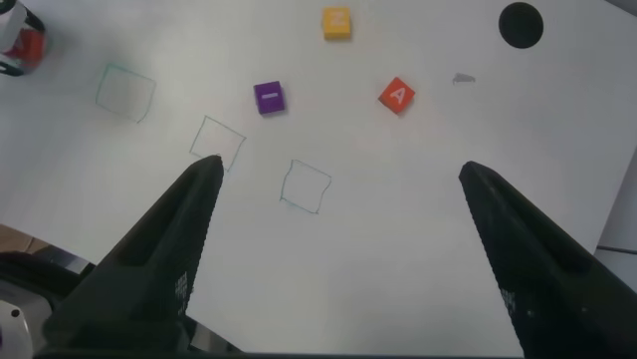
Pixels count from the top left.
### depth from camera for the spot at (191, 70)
Roughly 369 mm.

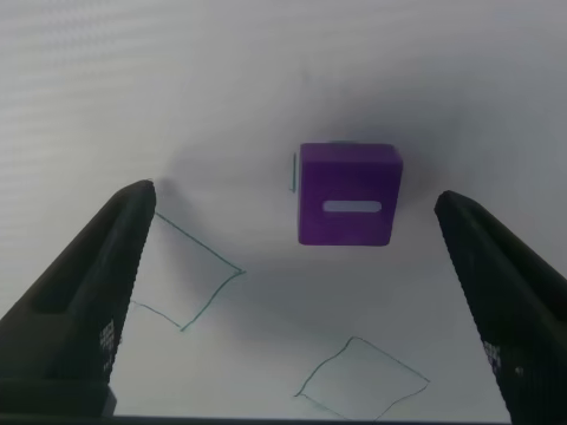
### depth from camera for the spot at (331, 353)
Roughly 174 mm.

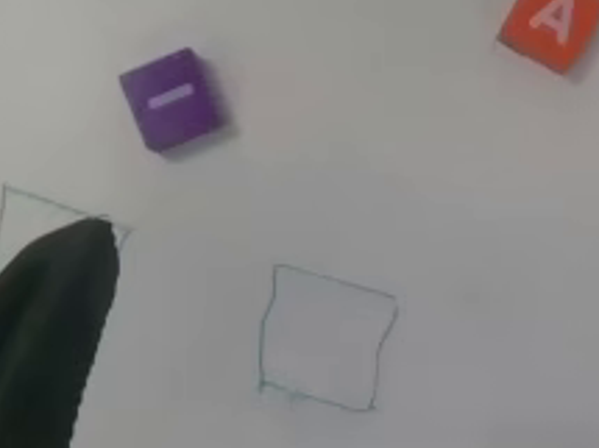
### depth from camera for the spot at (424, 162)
Roughly 356 mm.

